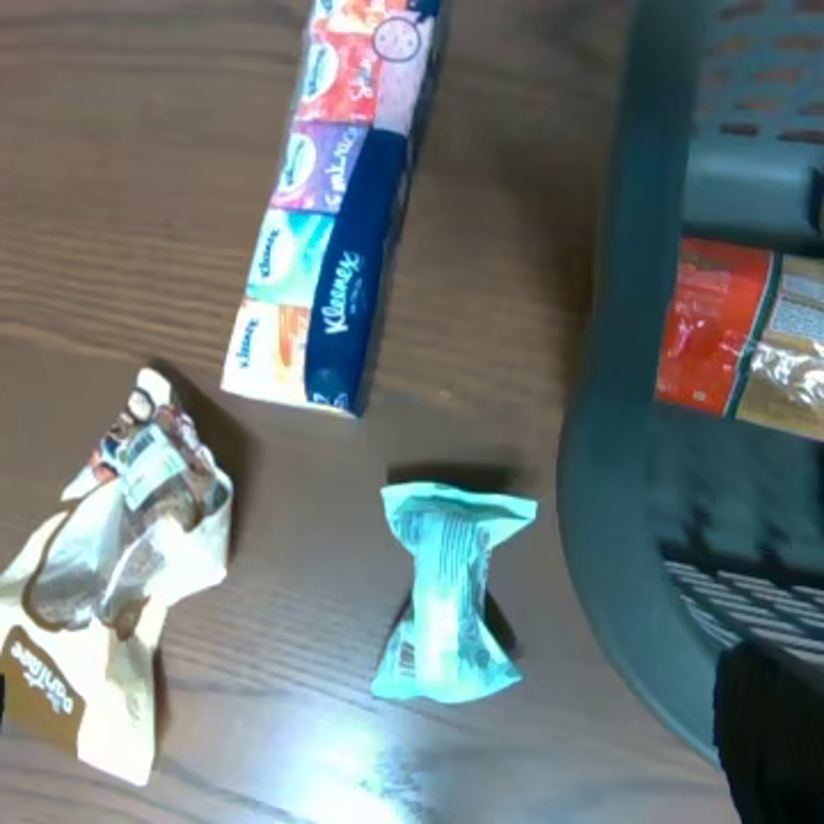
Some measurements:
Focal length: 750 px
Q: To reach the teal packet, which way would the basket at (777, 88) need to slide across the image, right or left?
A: Left.
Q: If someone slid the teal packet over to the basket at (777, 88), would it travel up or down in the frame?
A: Up.
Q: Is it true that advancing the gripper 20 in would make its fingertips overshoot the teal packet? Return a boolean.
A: True
